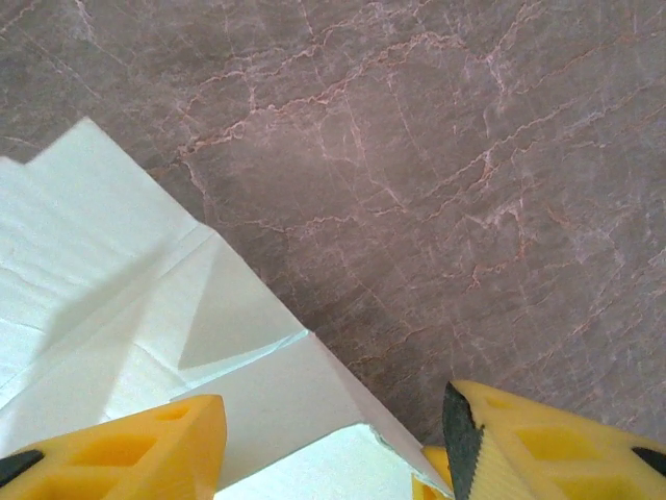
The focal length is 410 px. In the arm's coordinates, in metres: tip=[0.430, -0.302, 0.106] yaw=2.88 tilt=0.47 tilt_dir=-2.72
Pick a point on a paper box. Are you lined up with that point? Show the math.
Paper box: pixel (132, 311)
Going straight down, the gripper lands at: (269, 315)
Gap right in the picture ≈ -0.049 m
Gap up in the picture ≈ 0.005 m
Picture right, in the arm's axes = (cos(yaw), sin(yaw)) = (cos(2.88), sin(2.88)) = (-0.966, 0.259)
Picture up, in the arm's axes = (-sin(yaw), cos(yaw)) = (-0.259, -0.966)
Move = gap right * picture right + gap up * picture up = -0.049 * (-0.966, 0.259) + 0.005 * (-0.259, -0.966) = (0.046, -0.018) m
Target = tip + move = (0.430, -0.302) + (0.046, -0.018) = (0.476, -0.320) m
Length of the move = sqrt(0.046^2 + (-0.018)^2) = 0.049 m
Lined up (within 0.02 m)? 0.049 >= 0.02, so no
